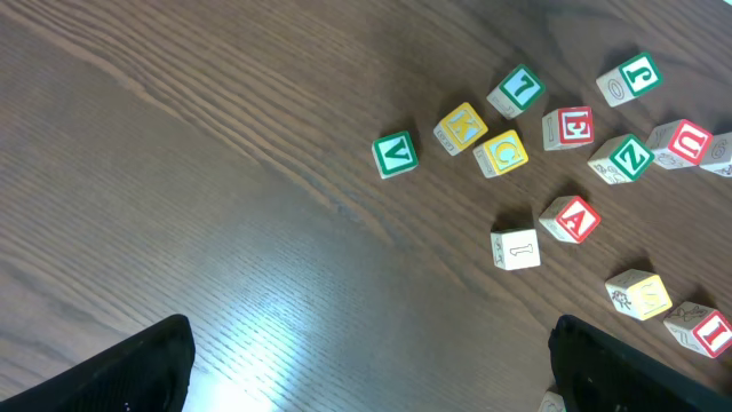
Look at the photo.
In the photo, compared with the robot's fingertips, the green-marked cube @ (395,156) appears higher.
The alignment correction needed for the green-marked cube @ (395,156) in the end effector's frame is 22 millimeters right and 24 millimeters down.
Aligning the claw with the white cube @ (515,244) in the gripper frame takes 120 millimeters right and 89 millimeters down.
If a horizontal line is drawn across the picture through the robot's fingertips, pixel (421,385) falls below it.
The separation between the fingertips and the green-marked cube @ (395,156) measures 221 millimeters.
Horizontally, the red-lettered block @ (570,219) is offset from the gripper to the right.
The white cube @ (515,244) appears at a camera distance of 303 millimeters.
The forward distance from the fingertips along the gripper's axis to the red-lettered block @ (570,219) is 199 millimeters.
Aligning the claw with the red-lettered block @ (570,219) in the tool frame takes 166 millimeters right and 71 millimeters down.
